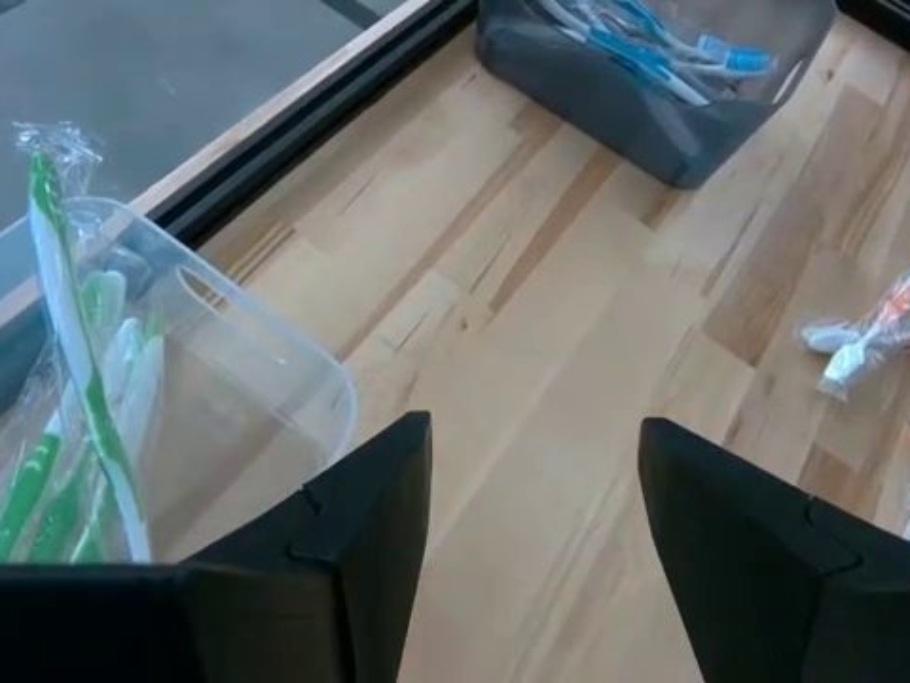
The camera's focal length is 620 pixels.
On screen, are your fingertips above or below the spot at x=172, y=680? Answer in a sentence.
The fingertips appear above the spot at x=172, y=680 in the image.
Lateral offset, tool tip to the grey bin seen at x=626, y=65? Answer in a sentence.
I'd say 7.7 cm to the right.
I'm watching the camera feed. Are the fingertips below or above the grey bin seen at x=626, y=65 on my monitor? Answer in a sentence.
The fingertips appear below the grey bin seen at x=626, y=65 in the picture.
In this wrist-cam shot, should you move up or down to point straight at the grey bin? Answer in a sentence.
Shift up.
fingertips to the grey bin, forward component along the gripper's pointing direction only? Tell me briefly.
About 32.6 cm along the axis.
